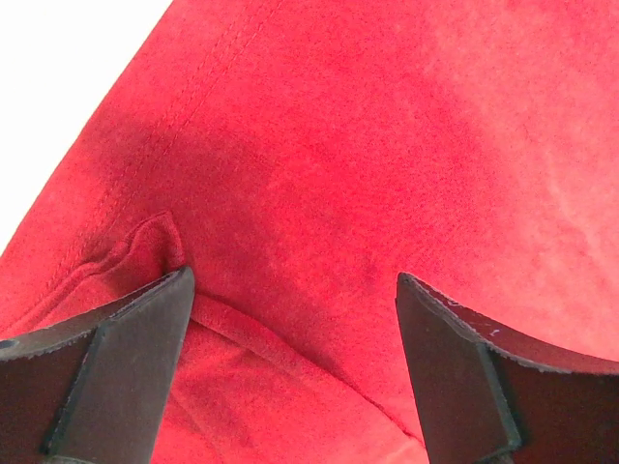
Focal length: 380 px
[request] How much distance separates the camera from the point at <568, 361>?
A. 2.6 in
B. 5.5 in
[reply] A
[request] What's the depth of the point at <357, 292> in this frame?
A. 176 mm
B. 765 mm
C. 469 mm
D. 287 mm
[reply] A
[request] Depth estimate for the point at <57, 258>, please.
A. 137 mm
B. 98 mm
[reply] A
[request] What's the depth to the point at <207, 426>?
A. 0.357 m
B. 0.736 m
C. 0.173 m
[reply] C
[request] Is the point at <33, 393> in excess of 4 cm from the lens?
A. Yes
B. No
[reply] A
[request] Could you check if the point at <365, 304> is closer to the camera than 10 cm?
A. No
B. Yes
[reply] A
